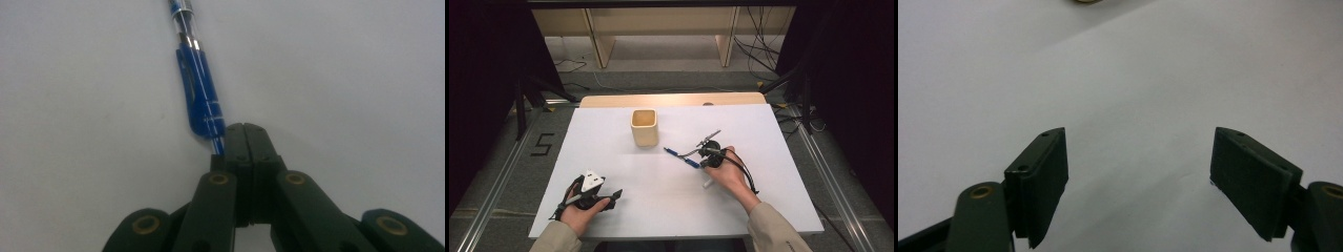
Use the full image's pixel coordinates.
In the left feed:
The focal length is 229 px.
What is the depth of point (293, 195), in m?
0.063
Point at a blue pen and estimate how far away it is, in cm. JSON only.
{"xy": [197, 95], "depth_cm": 11.0}
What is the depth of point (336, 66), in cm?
12.3
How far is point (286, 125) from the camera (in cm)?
11.6
